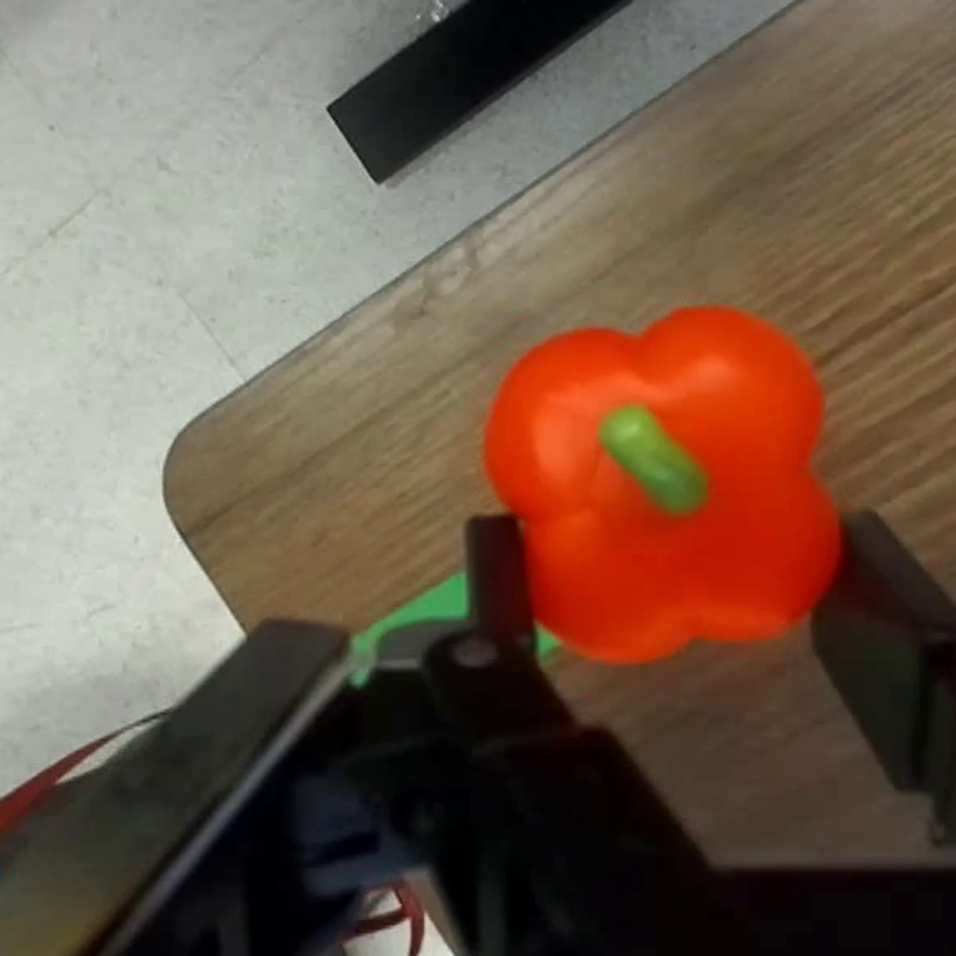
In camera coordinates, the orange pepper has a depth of 5.9 inches.
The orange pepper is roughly 1.6 inches across.
